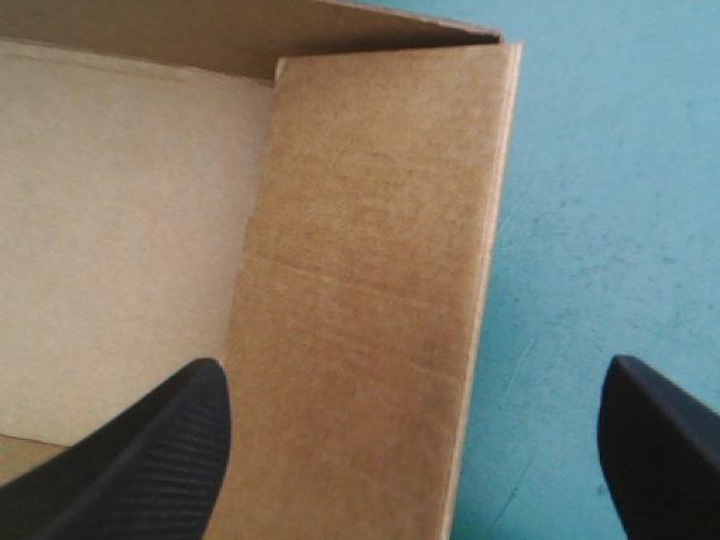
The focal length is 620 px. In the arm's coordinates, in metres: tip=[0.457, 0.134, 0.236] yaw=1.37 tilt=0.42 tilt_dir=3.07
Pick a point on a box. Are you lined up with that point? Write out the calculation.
Box: at (165, 221)
Where the gripper would land: (417, 365)
Offset right in the image ≈ -0.116 m
Offset up in the image ≈ 0.045 m
Image right, in the arm's axes = (cos(yaw), sin(yaw)) = (cos(1.37), sin(1.37)) = (0.199, 0.980)
Image up, in the arm's axes = (-sin(yaw), cos(yaw)) = (-0.980, 0.199)
Move = offset right × image right + offset up × image up = -0.116 × (0.199, 0.980) + 0.045 × (-0.980, 0.199) = (-0.067, -0.105) m
New position = tip + move = (0.457, 0.134) + (-0.067, -0.105) = (0.390, 0.029) m
Length of the move = √((-0.067)² + (-0.105)²) = 0.125 m
Lined up (within 0.02 m)? 0.125 ≥ 0.02, so no
